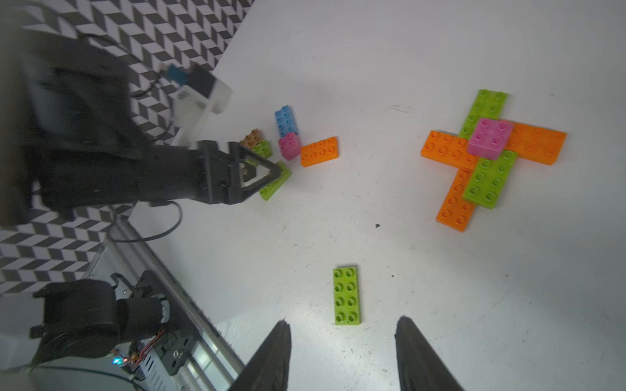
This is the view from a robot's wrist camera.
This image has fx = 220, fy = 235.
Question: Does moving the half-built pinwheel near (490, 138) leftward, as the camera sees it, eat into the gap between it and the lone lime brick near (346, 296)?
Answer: yes

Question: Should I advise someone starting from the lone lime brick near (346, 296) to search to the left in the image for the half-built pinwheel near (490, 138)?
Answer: no

